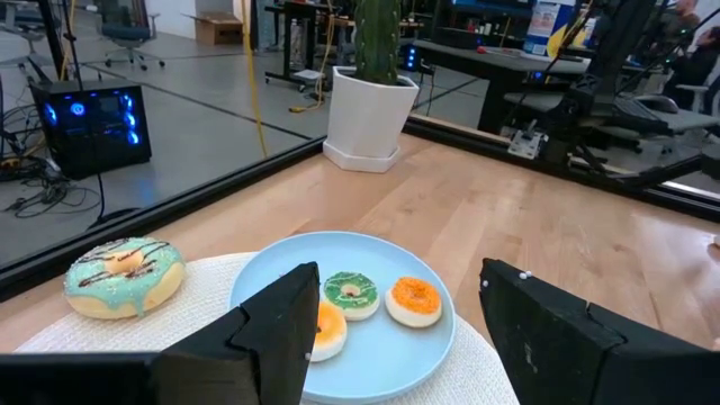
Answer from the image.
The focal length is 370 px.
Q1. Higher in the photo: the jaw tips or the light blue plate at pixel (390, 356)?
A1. the jaw tips

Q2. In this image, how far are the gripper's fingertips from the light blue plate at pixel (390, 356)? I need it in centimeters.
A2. 20.1cm

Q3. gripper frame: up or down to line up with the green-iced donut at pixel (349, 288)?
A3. down

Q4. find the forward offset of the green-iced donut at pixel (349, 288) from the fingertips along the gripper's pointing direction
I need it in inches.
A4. 7.1in

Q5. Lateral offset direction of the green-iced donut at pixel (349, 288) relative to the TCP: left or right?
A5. left

